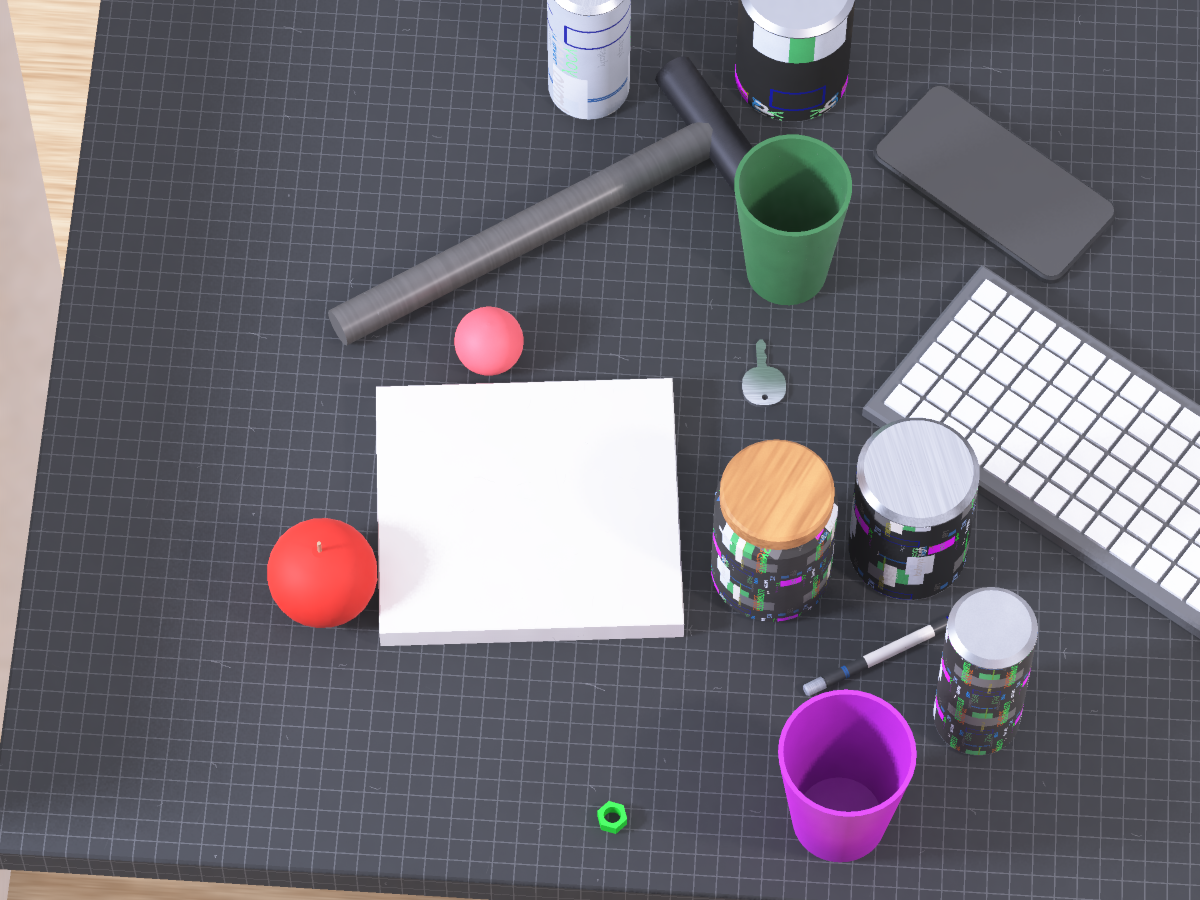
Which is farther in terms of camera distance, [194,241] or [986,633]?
[194,241]

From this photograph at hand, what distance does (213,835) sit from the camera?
2849 mm

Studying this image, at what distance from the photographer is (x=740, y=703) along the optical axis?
113.80 inches

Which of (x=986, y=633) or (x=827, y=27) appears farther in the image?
(x=827, y=27)

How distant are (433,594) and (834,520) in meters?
0.254

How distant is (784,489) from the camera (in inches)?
111.45

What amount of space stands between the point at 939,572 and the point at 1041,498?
0.092m

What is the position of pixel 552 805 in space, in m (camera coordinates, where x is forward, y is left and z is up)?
(2.859, 0.029, -0.215)

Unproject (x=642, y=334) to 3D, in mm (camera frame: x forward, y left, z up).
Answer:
(3008, -27, 73)

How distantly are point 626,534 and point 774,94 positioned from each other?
0.324 metres

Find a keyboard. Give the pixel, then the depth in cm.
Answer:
(1064, 437), 295.6 cm

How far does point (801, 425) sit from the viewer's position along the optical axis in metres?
2.979

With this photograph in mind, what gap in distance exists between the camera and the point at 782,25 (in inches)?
117.52

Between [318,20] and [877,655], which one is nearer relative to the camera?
[877,655]

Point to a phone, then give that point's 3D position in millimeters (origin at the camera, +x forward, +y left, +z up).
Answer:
(995, 184), at (3050, -255, 171)

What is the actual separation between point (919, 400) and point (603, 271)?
8.77 inches

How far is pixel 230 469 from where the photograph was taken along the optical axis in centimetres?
296.3

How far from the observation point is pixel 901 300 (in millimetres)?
3020

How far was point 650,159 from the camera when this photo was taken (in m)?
3.038
